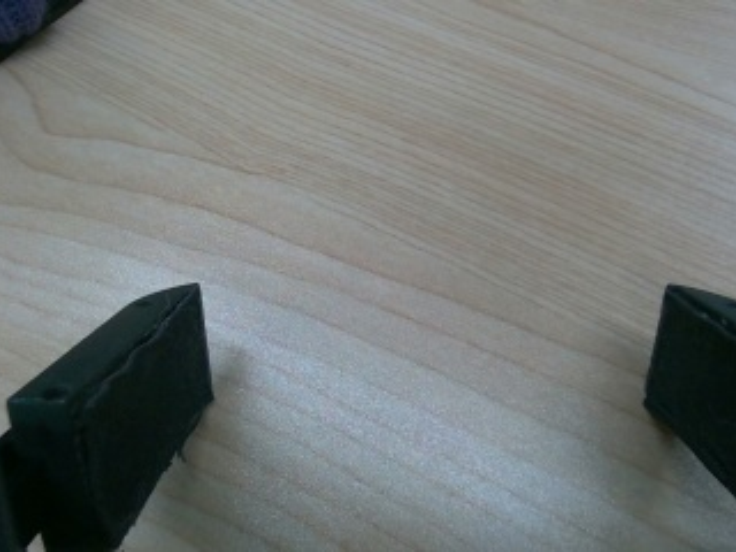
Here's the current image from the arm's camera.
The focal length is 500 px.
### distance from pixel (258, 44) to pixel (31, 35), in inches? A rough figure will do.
3

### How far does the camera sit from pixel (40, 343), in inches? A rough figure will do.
4

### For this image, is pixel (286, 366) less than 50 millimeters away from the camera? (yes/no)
no

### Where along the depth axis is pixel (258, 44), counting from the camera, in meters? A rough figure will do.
0.15

